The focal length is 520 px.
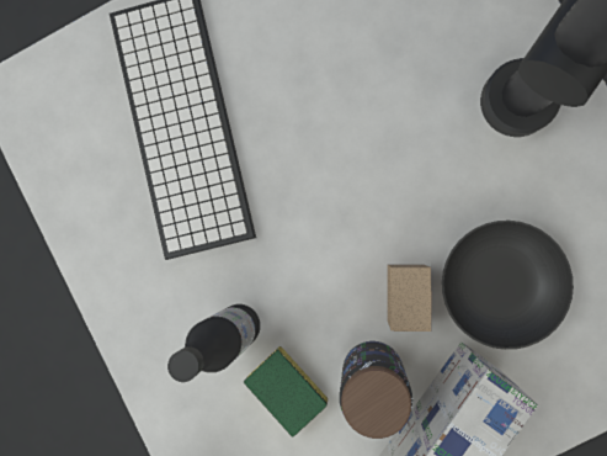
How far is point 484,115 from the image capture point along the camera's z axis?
0.685m

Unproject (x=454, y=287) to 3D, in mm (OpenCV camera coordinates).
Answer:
(201, 79, 680)

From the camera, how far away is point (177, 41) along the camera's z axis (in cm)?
72.5

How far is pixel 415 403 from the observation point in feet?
2.286

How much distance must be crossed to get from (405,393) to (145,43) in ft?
1.879

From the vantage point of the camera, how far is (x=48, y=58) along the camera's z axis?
0.762 m

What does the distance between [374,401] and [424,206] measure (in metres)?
0.272

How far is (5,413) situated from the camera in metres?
1.422

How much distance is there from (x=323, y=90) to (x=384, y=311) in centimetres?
31.6

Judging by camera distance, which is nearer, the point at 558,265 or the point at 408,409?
the point at 408,409

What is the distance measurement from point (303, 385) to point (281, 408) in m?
0.043

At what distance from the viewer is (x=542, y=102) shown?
0.588 metres

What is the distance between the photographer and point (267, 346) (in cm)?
72.0

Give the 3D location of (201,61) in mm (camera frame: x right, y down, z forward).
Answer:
(-141, -232, 724)

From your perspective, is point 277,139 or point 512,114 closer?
point 512,114

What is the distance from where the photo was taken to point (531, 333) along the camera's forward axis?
65.9 centimetres

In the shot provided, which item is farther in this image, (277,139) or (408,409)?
(277,139)
